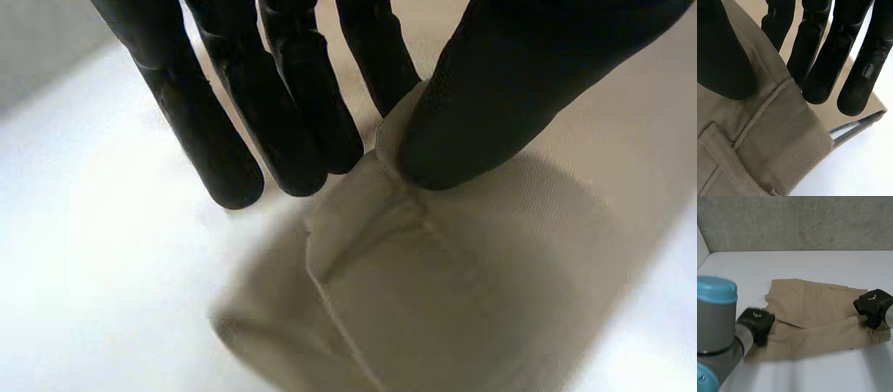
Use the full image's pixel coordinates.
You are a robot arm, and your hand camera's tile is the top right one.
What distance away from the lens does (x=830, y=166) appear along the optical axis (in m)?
0.256

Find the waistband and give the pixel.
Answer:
(770,106)

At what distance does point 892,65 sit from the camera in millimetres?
529

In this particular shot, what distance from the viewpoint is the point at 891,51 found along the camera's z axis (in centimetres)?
56.3

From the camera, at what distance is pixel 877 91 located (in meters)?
0.435
